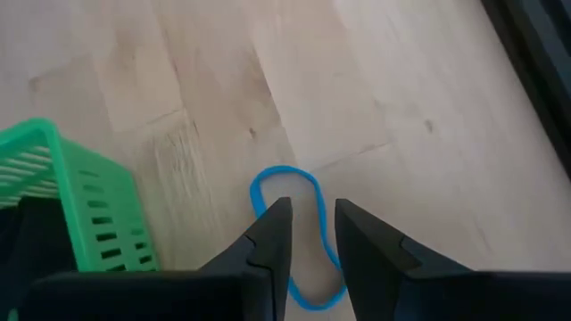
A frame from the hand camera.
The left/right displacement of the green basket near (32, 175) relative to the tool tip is 123mm to the left.
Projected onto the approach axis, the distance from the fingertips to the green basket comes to 21mm.
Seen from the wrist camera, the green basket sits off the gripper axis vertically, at 6mm up.
